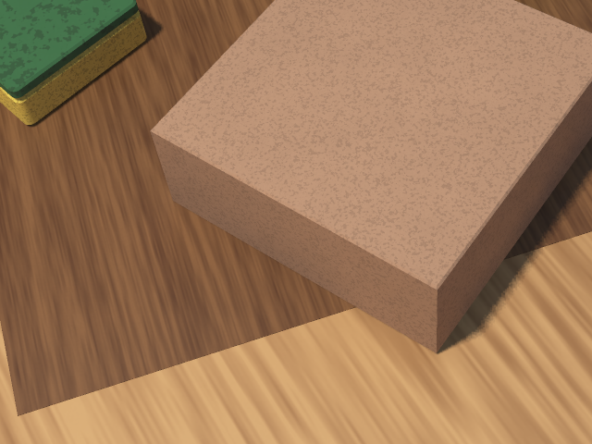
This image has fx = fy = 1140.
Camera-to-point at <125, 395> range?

approximately 39.9 centimeters

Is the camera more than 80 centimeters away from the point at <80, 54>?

no

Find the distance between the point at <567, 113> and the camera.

approximately 39.2 centimeters

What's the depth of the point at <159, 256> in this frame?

approximately 42.9 centimeters

